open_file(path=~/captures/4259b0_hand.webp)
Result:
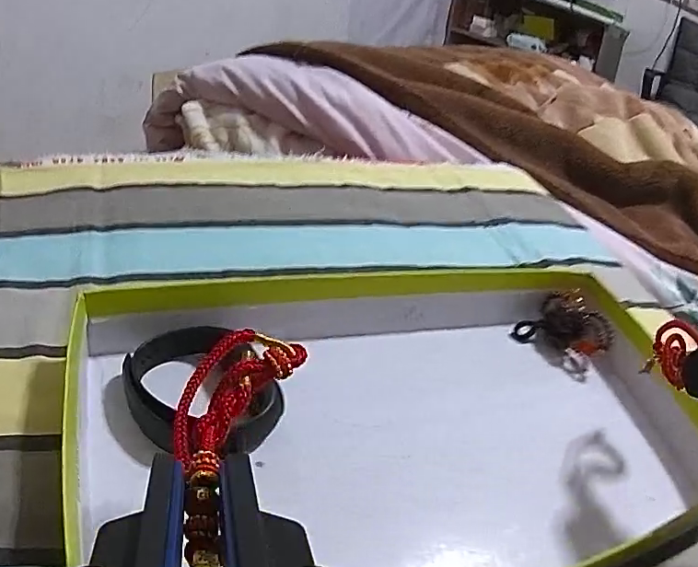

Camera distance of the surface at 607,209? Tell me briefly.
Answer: Around 26.1 inches.
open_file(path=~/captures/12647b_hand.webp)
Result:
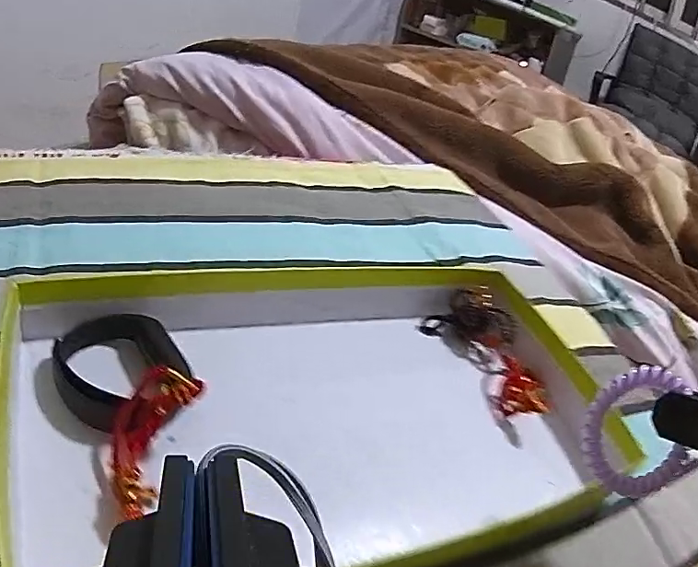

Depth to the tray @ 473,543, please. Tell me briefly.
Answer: Approximately 7.7 inches.
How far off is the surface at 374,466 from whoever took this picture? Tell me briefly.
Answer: Maybe 9.4 inches.
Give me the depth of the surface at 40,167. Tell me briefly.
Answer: That's 14.4 inches.
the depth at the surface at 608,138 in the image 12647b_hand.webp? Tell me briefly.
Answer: 35.8 inches, roughly.
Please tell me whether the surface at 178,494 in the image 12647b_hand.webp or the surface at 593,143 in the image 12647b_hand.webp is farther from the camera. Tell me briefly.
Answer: The surface at 593,143 in the image 12647b_hand.webp.
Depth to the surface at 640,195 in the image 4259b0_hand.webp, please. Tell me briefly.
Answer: Depth: 26.9 inches.
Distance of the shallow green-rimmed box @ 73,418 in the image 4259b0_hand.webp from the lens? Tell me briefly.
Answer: I'd say 6.4 inches.
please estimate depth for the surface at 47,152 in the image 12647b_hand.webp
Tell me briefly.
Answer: Somewhere near 15.1 inches.
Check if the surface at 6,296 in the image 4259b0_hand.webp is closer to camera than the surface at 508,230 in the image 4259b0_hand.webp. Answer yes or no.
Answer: Yes
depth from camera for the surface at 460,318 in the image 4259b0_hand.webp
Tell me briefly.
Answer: Close to 11.6 inches.
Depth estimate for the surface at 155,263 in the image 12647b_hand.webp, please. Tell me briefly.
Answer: Estimated at 12.4 inches.
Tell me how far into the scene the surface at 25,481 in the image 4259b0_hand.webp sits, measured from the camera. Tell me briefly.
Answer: That's 6.6 inches.
